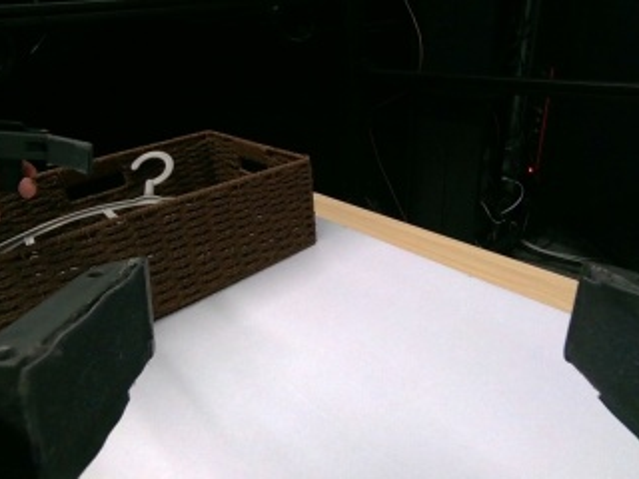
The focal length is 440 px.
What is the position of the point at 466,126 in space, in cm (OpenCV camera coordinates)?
(50.3, -38.8, 149.2)

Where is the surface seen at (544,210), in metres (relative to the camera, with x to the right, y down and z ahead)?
(0.896, -0.116, 1.737)

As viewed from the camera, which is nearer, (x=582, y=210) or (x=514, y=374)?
(x=514, y=374)

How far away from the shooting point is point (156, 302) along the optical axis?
1.479 feet

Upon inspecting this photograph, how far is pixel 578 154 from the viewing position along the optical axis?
4.964ft

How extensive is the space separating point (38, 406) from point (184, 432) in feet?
1.03

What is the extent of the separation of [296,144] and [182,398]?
1.10 meters

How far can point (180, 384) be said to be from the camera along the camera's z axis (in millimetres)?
384

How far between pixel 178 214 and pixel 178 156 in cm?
29.2

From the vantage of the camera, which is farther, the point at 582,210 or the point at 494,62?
the point at 582,210

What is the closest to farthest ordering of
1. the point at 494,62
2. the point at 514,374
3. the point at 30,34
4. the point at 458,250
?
the point at 514,374, the point at 458,250, the point at 30,34, the point at 494,62

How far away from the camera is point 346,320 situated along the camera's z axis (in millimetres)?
445

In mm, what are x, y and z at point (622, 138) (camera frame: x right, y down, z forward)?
(943, -315, 1354)

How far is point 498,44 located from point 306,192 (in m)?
1.08

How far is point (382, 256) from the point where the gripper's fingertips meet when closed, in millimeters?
441

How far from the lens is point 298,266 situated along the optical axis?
545 millimetres

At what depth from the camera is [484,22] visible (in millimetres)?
1287

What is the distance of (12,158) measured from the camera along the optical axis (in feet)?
1.11

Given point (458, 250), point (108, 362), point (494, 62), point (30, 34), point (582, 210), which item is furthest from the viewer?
point (582, 210)

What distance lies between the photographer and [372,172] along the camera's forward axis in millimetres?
1608

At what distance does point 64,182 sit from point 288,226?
12.29 inches

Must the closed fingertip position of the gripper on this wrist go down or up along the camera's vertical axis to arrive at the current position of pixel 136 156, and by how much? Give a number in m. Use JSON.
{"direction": "up", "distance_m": 0.132}

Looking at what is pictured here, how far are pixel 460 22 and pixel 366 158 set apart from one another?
0.51 m

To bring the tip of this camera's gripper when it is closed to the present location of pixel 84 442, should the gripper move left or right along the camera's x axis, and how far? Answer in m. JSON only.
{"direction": "left", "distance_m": 0.046}

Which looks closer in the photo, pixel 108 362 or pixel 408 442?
pixel 108 362

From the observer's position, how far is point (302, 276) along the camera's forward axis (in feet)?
1.72

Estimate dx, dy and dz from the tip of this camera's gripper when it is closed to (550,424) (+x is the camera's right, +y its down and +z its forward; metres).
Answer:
(0.162, 0.130, 0.207)
